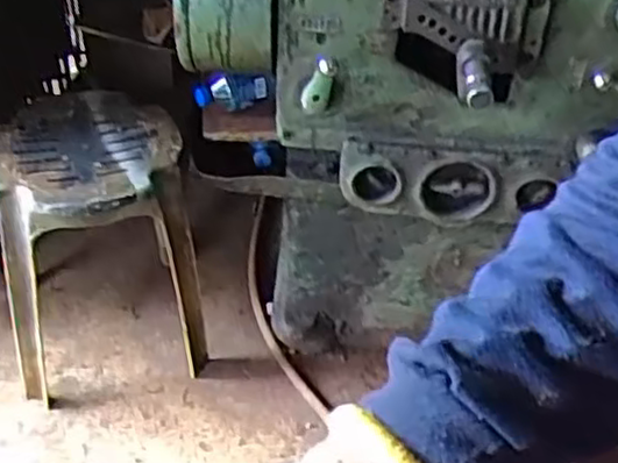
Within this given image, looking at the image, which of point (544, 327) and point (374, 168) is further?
point (374, 168)

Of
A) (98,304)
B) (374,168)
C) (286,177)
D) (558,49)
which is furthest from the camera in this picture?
(98,304)

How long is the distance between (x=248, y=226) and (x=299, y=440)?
1.331ft

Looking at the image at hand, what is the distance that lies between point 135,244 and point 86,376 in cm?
30.1

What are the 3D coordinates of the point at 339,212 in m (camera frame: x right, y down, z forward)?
(0.052, -0.033, 1.415)

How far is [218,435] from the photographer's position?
1.397 meters

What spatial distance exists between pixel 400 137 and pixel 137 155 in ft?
1.354

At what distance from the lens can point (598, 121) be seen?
115.4 centimetres

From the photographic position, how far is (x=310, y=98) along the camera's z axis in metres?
1.102

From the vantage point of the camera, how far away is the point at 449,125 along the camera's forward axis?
1162mm

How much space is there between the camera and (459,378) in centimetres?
27.3

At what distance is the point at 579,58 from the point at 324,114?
1.126ft

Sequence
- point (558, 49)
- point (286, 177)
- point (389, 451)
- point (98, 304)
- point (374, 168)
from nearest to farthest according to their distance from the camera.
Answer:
point (389, 451) < point (558, 49) < point (374, 168) < point (286, 177) < point (98, 304)

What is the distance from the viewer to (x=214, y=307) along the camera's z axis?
1551 mm

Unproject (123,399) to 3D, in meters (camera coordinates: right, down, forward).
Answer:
(-0.333, 0.302, 1.454)

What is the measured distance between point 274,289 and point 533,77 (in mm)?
710

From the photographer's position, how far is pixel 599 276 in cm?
29.4

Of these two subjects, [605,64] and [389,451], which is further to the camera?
[605,64]

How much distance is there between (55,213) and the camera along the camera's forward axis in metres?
1.181

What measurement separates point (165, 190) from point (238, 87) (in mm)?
207

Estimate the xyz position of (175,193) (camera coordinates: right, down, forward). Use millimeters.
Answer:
(-211, -60, 1276)

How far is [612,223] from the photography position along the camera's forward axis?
308mm

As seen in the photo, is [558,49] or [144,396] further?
[144,396]
